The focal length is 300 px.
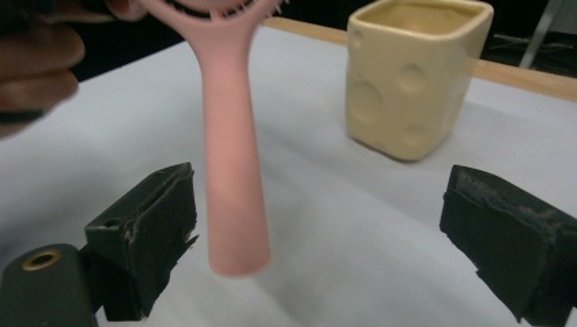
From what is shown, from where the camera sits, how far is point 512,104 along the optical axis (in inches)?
11.95

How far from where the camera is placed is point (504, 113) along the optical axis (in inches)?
11.53

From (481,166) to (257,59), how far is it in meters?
0.329

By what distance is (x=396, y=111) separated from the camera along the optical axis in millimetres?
224

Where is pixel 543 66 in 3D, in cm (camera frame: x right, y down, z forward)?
(127.8, -48.9, 146.2)

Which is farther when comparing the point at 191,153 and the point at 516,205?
the point at 191,153

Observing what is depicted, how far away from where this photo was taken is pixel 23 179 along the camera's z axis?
295 mm

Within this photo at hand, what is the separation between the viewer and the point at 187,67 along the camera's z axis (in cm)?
44.8

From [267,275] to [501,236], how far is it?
15.3 centimetres

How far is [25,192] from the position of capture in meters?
0.281

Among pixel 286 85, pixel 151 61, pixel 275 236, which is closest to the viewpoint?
pixel 275 236

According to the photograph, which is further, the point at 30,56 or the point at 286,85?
the point at 286,85

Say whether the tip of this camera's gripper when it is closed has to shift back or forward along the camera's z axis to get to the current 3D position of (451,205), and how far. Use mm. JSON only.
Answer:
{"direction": "back", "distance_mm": 25}

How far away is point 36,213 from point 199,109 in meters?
0.187

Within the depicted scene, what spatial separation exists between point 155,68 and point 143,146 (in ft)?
0.651

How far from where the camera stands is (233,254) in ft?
0.423

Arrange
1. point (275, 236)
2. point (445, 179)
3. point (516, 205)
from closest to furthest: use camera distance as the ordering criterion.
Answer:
point (516, 205) < point (275, 236) < point (445, 179)

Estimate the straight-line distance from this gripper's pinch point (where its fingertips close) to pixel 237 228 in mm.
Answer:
39

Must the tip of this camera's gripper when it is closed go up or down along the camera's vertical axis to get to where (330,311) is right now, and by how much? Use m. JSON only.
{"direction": "down", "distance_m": 0.080}

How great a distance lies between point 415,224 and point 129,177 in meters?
0.254

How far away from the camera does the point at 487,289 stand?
0.579 ft

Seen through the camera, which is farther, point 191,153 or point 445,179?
point 191,153

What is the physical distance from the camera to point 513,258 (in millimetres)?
68

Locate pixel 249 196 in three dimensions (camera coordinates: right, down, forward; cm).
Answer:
(-1.6, 1.4, 12.7)

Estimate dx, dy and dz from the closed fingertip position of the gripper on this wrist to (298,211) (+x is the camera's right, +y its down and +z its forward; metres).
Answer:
(0.000, 0.029, 0.120)

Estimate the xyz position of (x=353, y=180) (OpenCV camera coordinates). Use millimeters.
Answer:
(56, 14, 250)

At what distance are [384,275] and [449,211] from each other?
0.117 meters
